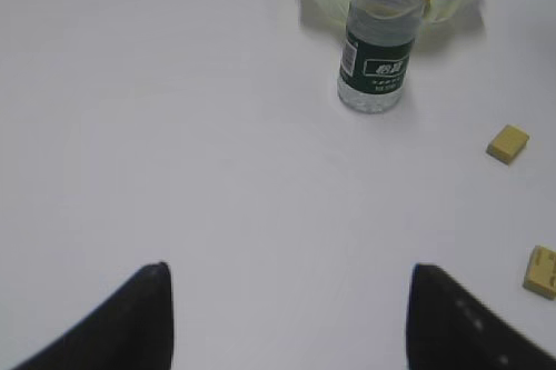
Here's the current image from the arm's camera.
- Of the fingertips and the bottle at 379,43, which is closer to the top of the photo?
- The bottle at 379,43 is nearer the top of the photo than the fingertips.
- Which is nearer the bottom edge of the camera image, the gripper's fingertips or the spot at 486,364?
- The spot at 486,364 is nearer the bottom of the camera image than the gripper's fingertips.
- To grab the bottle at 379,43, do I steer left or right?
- My answer: right.
